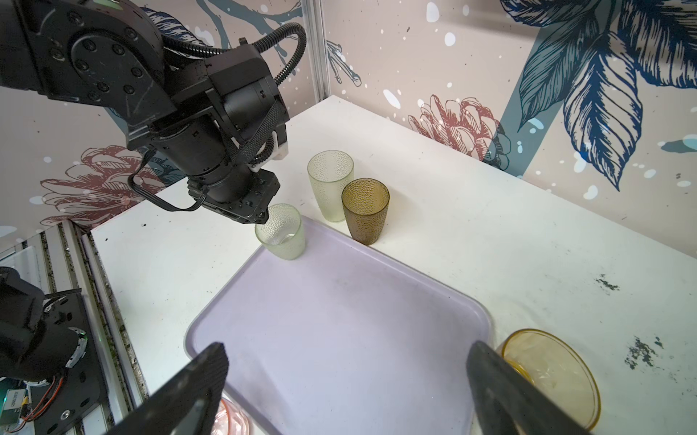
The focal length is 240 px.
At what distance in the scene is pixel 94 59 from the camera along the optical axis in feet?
0.509

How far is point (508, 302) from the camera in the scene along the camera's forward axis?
37.1 cm

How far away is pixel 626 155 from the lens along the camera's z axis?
0.407m

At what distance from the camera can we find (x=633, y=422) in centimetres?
28.2

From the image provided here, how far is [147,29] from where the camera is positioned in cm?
17.6

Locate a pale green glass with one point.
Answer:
(280, 231)

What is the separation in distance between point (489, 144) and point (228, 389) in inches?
25.39

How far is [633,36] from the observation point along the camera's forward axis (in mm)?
342

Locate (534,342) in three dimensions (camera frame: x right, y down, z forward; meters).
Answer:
(0.210, 0.135, 0.274)

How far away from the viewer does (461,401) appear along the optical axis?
300 mm

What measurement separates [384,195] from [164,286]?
404mm

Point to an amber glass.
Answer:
[554, 372]

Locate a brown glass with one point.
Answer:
[365, 210]

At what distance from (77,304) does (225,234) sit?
23.9 cm

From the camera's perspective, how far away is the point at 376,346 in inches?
13.52

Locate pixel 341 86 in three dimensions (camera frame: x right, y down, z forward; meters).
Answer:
(-0.018, -0.380, 0.785)

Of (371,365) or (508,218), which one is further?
(508,218)

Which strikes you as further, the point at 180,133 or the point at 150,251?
the point at 150,251

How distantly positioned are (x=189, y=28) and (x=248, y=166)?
452 mm

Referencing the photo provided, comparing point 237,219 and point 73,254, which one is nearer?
point 237,219
